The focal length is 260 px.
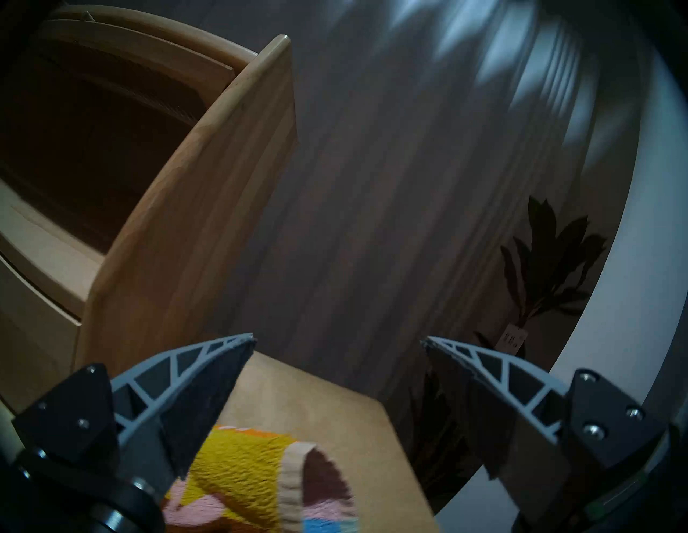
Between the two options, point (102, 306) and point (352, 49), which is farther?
point (352, 49)

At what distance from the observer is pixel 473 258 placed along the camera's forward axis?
1.134 meters

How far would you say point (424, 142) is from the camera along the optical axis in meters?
1.054

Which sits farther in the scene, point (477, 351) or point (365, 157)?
point (365, 157)

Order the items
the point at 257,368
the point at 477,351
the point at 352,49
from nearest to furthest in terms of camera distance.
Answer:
1. the point at 477,351
2. the point at 257,368
3. the point at 352,49

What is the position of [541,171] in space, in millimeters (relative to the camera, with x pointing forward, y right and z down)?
(1140, 980, -450)

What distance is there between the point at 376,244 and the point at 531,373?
1.019 meters

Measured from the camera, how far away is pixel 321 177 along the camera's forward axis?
101.3cm

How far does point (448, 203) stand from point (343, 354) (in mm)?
786

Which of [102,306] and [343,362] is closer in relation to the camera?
[102,306]

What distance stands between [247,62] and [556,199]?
1518 millimetres

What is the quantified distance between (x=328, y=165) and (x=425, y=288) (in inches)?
25.64

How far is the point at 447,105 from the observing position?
1.049m

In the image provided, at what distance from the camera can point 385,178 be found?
1.050 m

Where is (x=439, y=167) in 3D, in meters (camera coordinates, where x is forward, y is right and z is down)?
(1.073, 0.418, -0.409)

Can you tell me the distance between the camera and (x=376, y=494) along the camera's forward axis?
0.291 metres

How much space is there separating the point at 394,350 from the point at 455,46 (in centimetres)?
140.8

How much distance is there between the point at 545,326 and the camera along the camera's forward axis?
846mm

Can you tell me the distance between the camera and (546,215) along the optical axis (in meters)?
0.832

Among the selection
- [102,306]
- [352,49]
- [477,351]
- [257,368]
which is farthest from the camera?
[352,49]

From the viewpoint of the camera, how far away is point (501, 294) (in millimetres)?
1178

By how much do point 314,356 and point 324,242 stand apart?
481 millimetres

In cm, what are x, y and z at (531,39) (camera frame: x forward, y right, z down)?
(104.0, 101.2, -119.0)
